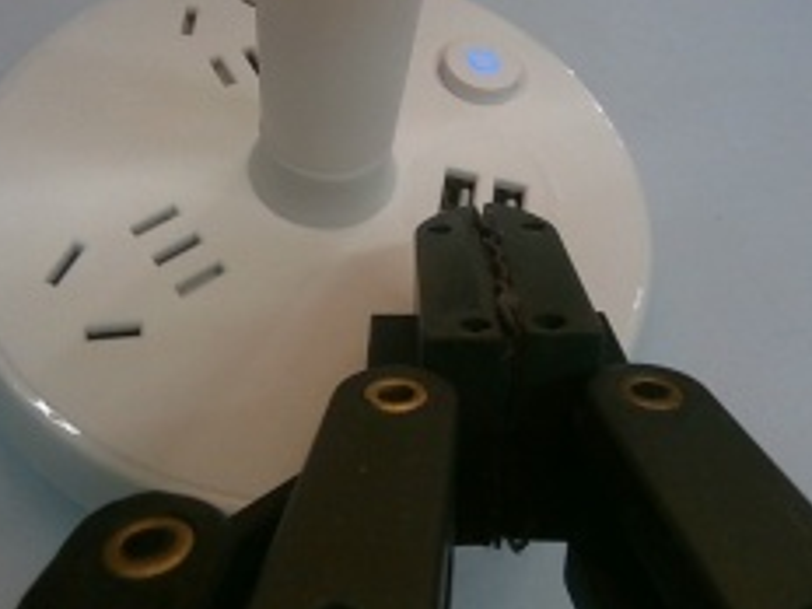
Input: Would you say the button is wider than 3 cm?
Output: no
